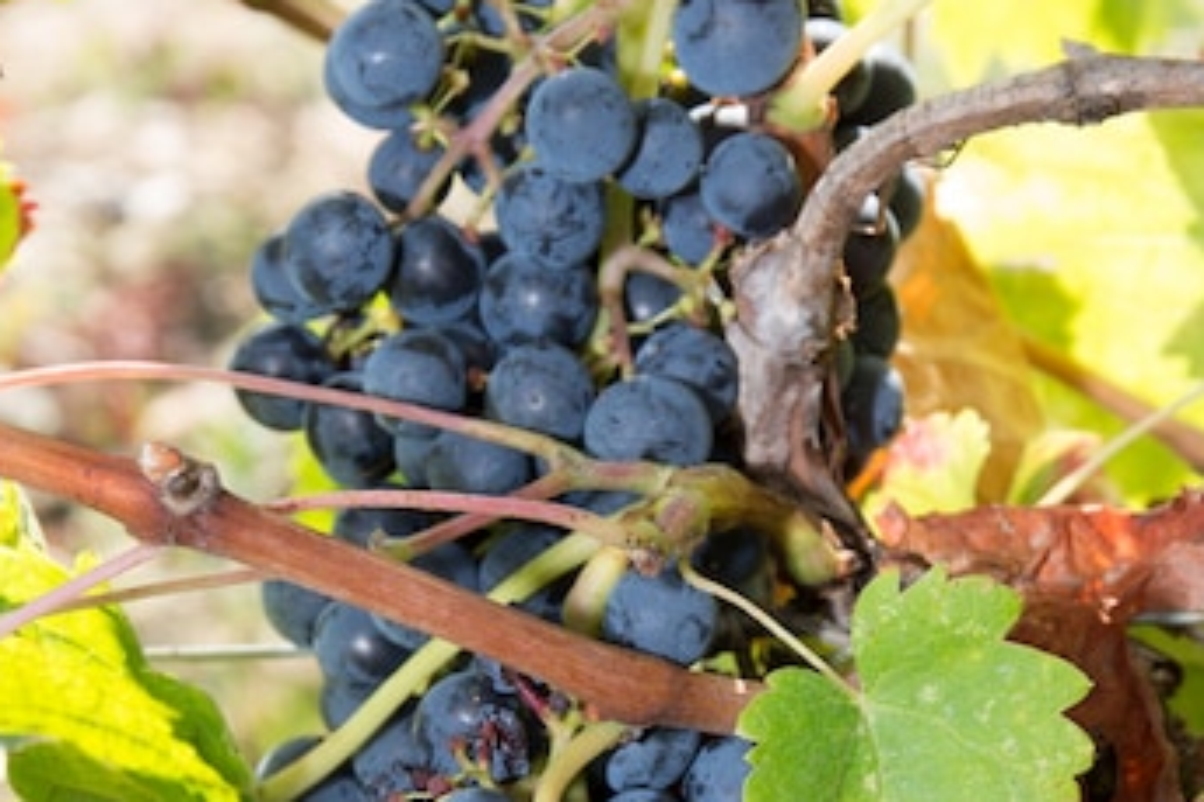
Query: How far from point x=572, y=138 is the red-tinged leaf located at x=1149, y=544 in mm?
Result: 81 millimetres
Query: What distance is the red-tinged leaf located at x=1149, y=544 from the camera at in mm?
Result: 406 millimetres
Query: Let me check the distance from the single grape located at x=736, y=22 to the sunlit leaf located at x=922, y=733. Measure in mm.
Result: 82 millimetres
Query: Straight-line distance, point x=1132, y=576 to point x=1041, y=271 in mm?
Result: 166 millimetres
